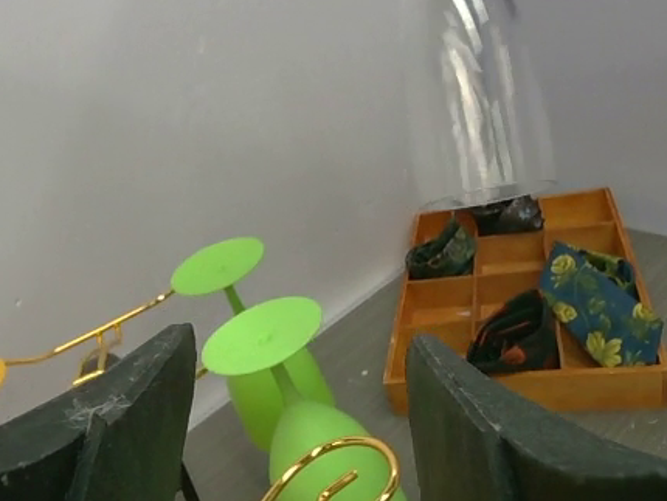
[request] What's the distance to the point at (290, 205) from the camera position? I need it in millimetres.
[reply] 752
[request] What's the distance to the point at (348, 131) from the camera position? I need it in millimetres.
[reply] 781
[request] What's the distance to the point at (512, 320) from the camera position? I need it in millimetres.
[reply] 608
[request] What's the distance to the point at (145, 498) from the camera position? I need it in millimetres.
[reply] 101
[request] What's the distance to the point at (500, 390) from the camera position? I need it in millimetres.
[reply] 103
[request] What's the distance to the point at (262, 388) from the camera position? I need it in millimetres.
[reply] 476
